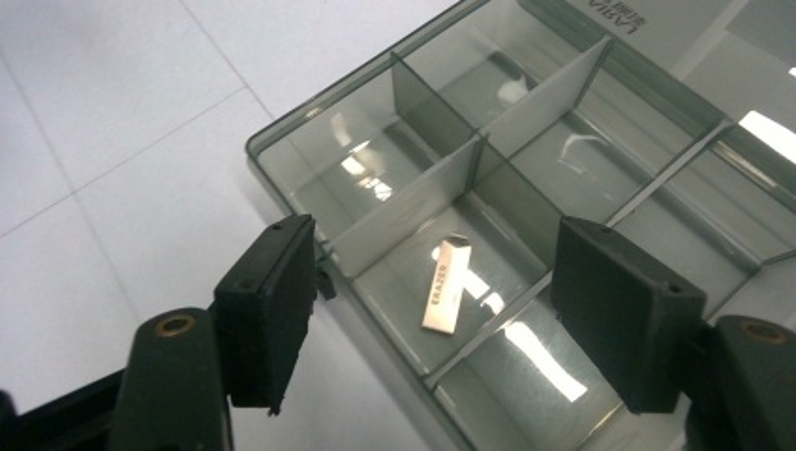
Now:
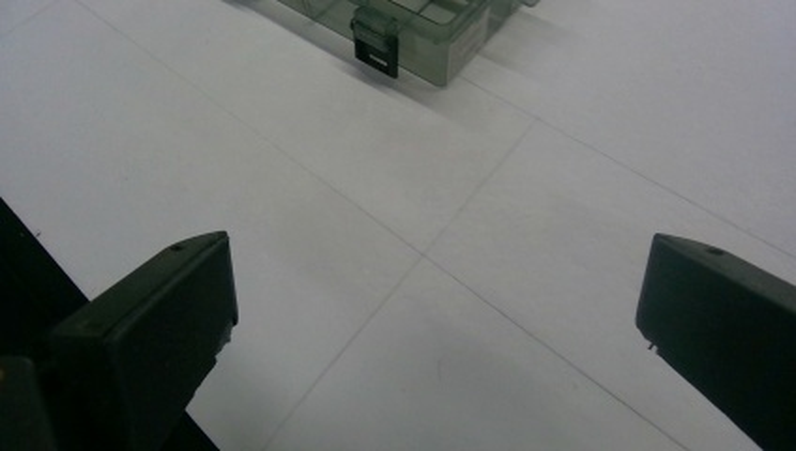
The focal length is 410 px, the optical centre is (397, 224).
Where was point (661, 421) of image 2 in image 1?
out of view
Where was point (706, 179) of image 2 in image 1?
out of view
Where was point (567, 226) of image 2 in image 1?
out of view
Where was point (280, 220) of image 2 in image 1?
out of view
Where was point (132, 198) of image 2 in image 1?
out of view
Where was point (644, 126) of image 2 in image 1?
out of view
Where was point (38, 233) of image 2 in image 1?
out of view
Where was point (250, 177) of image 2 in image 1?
out of view
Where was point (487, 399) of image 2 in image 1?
out of view
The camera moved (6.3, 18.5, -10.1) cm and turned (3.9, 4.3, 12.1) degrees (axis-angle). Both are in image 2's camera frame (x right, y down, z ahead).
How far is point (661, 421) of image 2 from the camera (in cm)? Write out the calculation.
Match in image 1: out of view, so can't triangulate
Depth by eye ≈ 14.8 cm
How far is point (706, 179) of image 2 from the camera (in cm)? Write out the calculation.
Match in image 1: out of view, so can't triangulate
Depth by eye ≈ 18.7 cm
